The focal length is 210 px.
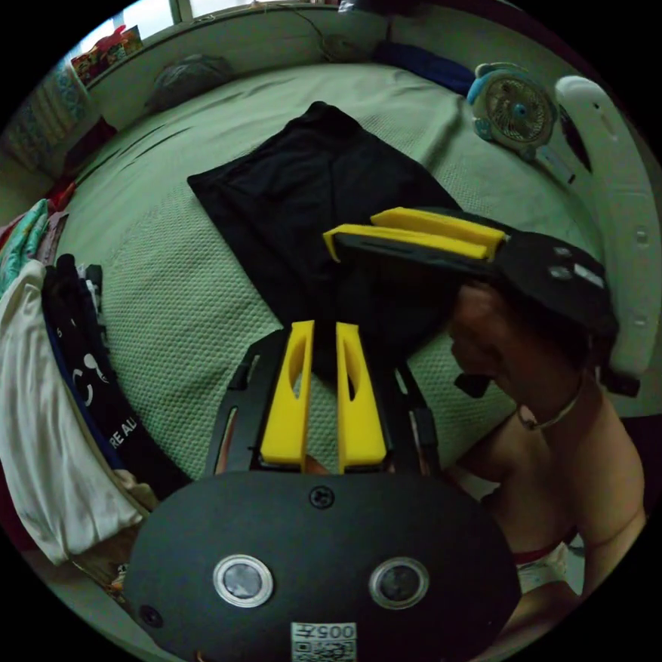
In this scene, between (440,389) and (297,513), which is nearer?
(297,513)

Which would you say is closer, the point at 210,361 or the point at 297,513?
the point at 297,513

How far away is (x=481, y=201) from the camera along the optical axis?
326mm

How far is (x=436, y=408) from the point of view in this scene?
24.7cm

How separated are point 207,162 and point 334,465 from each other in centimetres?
61.0

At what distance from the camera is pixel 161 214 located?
292mm

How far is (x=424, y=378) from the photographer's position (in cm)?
25.7

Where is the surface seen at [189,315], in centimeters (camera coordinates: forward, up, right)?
(25.4, 2.2, -19.4)

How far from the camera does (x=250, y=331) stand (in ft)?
0.856

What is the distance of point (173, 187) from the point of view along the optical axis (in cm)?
31.1

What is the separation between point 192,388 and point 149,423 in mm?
104

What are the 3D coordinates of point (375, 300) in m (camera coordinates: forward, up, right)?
(0.270, 0.039, 0.058)

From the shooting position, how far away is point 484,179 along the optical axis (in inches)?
13.65

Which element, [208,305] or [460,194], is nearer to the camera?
[208,305]

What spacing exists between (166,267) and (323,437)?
341mm

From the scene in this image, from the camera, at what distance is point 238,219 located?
28.5 centimetres

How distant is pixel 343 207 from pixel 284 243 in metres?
0.109

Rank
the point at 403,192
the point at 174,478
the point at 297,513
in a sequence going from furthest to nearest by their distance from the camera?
the point at 403,192
the point at 174,478
the point at 297,513

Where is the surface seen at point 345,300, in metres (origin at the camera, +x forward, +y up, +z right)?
(0.271, 0.040, 0.019)

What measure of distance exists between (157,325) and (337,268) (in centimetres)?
27.1

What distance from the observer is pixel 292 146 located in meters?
0.313

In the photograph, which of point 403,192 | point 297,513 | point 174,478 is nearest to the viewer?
point 297,513

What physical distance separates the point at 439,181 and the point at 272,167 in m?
0.317
